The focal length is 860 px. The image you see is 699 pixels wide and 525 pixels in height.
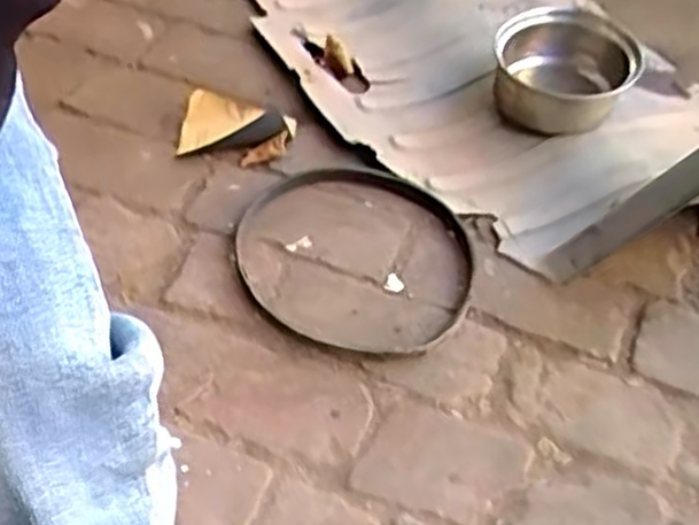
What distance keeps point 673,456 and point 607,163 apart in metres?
0.400

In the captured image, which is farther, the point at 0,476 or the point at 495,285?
the point at 495,285

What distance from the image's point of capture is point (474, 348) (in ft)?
2.940

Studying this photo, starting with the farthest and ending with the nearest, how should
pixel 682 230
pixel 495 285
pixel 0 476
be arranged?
1. pixel 682 230
2. pixel 495 285
3. pixel 0 476

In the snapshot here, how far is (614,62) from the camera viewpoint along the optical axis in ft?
3.742

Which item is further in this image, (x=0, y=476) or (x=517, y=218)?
(x=517, y=218)

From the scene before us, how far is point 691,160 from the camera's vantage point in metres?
0.887

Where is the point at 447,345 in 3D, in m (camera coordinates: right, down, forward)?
(0.096, 0.086, 0.895)

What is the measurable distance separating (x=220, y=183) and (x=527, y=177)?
359 mm

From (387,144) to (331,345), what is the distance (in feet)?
1.022

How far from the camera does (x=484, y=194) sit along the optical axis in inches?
41.83

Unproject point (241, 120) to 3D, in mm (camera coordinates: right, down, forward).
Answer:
(-135, -171, 1083)

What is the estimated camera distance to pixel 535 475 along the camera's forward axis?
807 mm

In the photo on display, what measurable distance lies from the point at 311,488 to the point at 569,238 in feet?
1.269

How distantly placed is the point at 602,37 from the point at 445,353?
469mm

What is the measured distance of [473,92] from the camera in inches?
47.35

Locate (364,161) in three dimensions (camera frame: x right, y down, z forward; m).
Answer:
(0.013, -0.116, 1.064)

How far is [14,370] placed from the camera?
0.723 ft

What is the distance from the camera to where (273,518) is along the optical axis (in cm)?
72.3

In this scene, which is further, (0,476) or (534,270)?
(534,270)

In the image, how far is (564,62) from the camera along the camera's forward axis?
1166 millimetres

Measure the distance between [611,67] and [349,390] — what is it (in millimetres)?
561

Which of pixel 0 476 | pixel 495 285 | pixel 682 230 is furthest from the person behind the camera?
pixel 682 230
